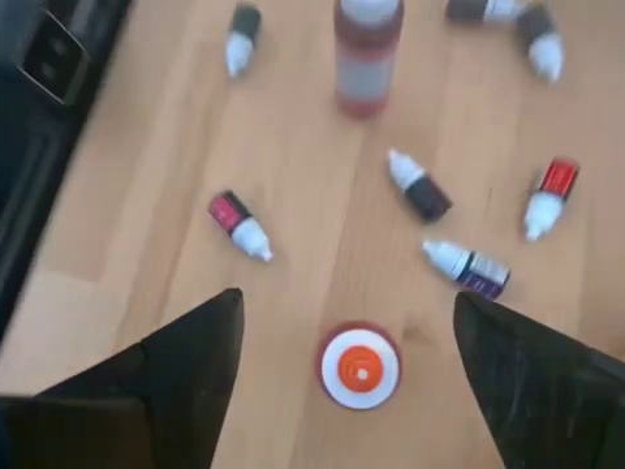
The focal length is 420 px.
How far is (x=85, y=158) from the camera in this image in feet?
0.918

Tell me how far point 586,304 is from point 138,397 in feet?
0.842

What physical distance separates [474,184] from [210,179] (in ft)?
0.544

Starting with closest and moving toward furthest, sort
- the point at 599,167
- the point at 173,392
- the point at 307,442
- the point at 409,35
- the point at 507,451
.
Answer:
the point at 173,392
the point at 507,451
the point at 307,442
the point at 599,167
the point at 409,35

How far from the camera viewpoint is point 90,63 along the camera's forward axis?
0.939ft

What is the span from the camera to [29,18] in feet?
0.803

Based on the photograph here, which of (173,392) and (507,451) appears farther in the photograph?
(507,451)

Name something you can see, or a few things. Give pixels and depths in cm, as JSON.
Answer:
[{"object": "upright orange-capped bottle", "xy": [358, 369], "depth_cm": 23.5}]

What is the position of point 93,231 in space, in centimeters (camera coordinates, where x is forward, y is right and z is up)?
(26.6, -13.8, 0.2)

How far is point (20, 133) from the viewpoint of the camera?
28.2cm

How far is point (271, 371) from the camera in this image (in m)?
0.238

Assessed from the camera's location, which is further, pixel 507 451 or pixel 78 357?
pixel 78 357

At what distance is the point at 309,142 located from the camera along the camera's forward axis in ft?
0.893

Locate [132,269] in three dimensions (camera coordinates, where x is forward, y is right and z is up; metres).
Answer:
(0.258, -0.110, -0.021)

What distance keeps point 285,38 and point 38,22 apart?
0.495 ft

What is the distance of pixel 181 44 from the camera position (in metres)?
0.298

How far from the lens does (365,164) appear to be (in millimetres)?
266

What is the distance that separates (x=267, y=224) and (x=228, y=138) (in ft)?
0.214
